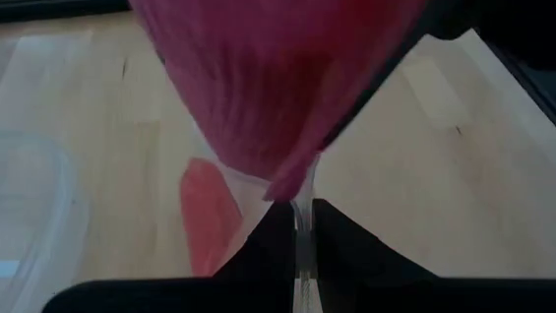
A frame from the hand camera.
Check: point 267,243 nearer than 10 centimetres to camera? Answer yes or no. yes
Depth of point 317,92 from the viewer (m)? 0.073 metres
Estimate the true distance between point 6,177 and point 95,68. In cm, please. 14.4 centimetres
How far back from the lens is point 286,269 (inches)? 2.4 inches
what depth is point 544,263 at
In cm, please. 23.3 centimetres
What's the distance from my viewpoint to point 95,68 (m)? 0.352 metres
